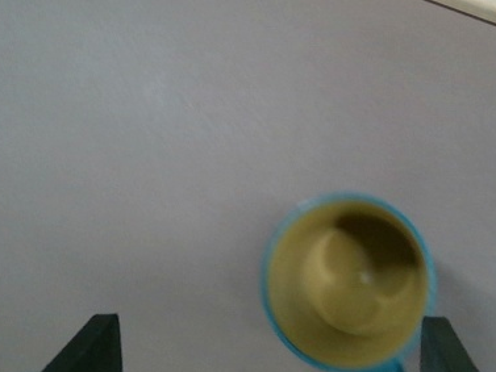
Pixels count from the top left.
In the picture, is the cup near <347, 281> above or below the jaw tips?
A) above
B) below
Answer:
A)
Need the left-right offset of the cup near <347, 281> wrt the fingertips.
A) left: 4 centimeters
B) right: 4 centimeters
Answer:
B)
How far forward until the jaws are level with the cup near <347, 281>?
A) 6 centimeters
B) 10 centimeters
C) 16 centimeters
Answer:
C)
